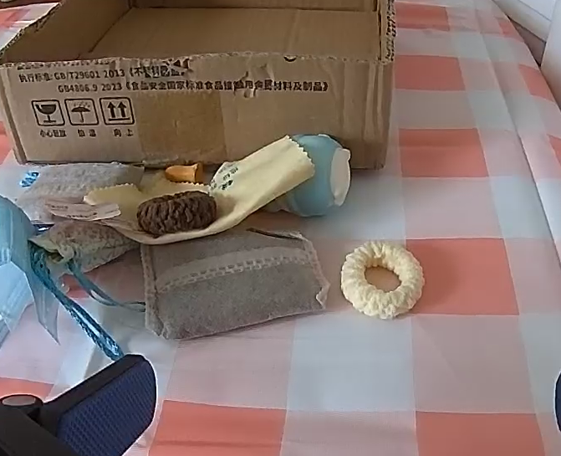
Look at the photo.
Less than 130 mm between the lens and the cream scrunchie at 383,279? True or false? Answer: False
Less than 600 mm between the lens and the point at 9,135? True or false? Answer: True
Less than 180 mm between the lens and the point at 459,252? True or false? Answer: False
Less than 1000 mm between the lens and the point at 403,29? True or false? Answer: True
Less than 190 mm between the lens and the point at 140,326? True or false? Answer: False
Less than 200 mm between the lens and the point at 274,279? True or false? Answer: False
